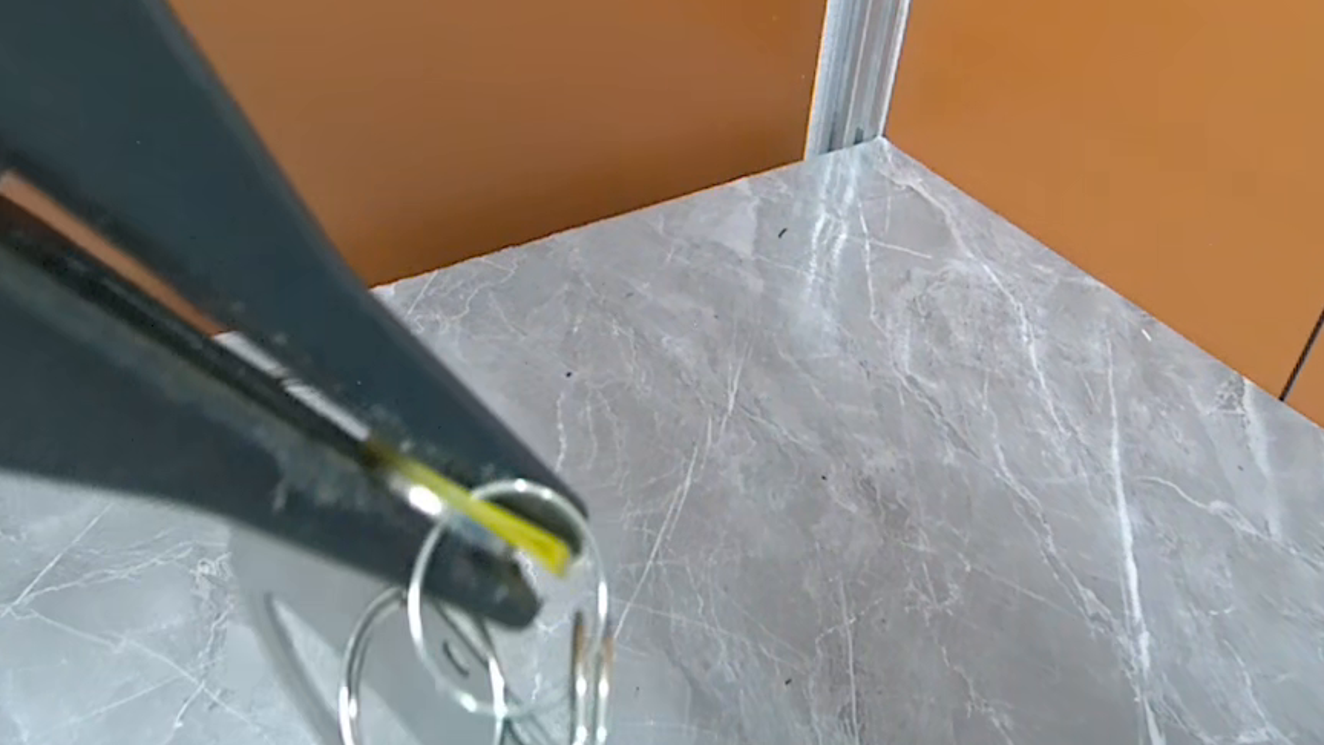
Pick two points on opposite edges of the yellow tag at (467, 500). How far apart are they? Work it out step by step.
Physical size: about 2.1 cm
Endpoints: (377, 445), (569, 563)
Size in pixels = sqrt((569 - 377)^2 + (563 - 445)^2) = 225 px
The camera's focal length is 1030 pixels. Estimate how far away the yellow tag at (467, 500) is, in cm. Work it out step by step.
Depth = focal length * physical size / size in pixels = 1030 * 2.1 / 225 = 9.6 cm
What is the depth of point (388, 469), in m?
0.089
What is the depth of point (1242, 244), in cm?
57.9
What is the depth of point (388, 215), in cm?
65.7
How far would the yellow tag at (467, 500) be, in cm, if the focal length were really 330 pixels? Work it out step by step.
Depth = focal length * physical size / size in pixels = 330 * 2.1 / 225 = 3.1 cm
